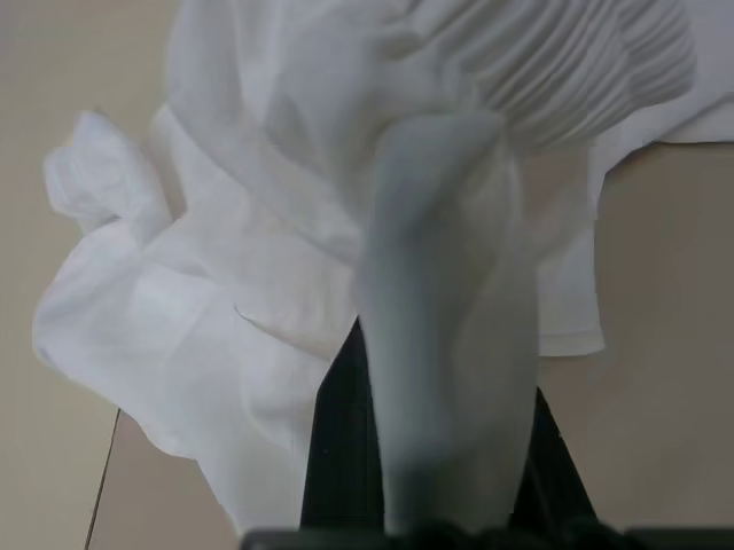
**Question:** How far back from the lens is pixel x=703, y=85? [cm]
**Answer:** Roughly 14.7 centimeters from the viewpoint.

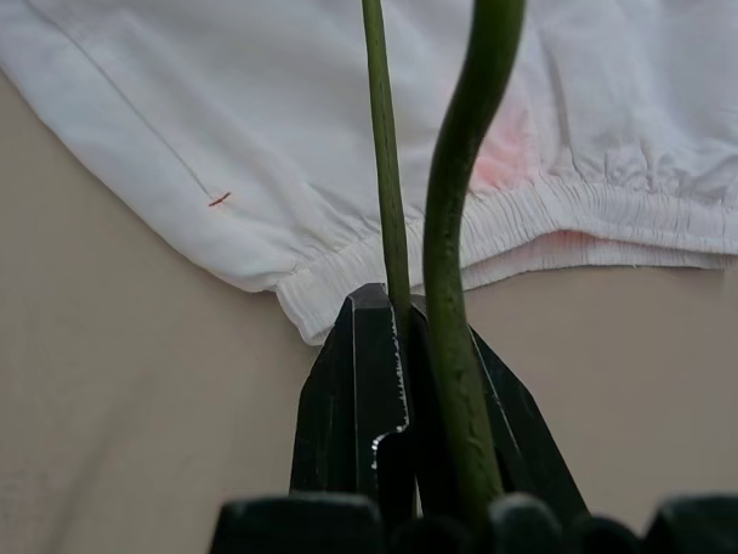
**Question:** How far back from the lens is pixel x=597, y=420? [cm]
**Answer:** Roughly 23.2 centimeters from the viewpoint.

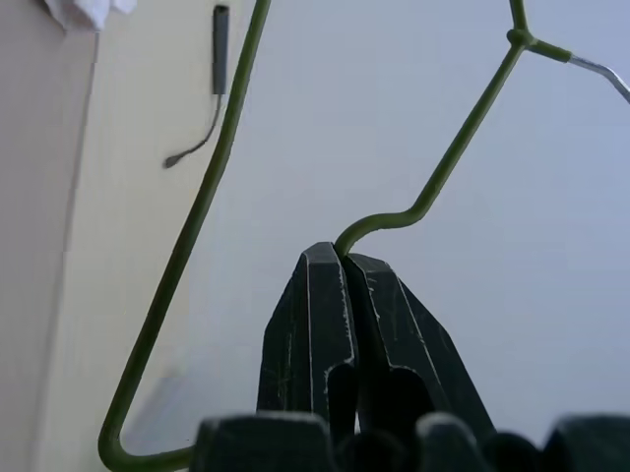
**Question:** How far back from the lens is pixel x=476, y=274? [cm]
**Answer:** Roughly 61.4 centimeters from the viewpoint.

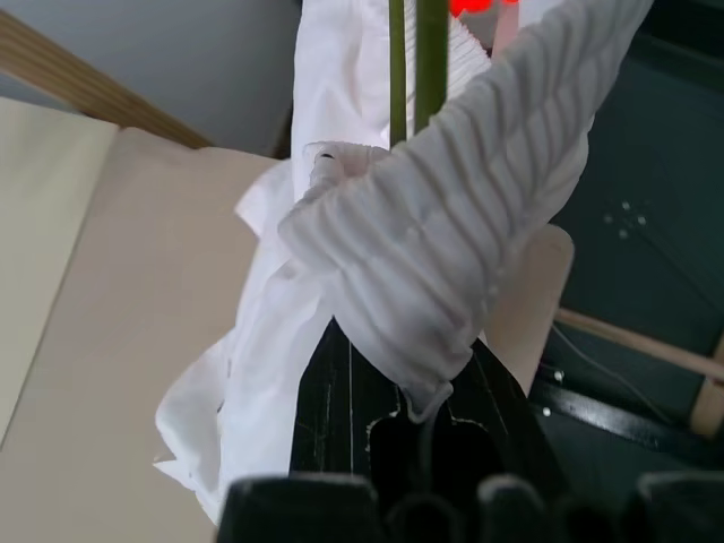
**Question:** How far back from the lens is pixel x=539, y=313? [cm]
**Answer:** Roughly 26.8 centimeters from the viewpoint.

